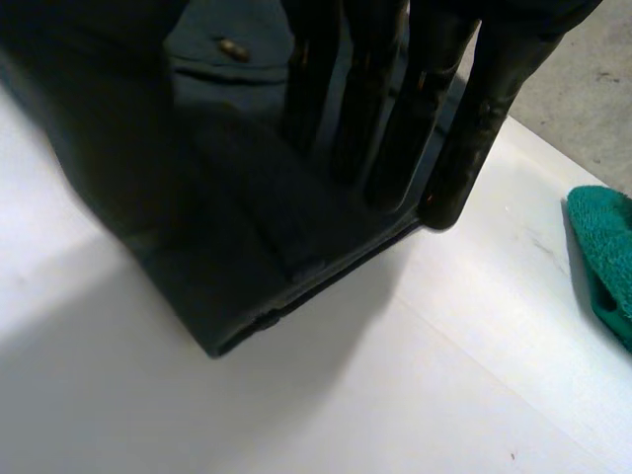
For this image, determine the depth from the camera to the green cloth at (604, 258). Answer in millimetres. 261
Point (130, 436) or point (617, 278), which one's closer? point (130, 436)
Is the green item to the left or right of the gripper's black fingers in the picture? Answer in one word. Right
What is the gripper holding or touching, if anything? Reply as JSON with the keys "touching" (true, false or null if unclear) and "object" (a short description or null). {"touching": true, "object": "dark folded fabric item"}
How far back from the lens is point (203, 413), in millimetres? 105
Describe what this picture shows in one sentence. Black gripper fingers reach over a dark folded fabric item on a white surface, with a piece of green fabric at the right edge.
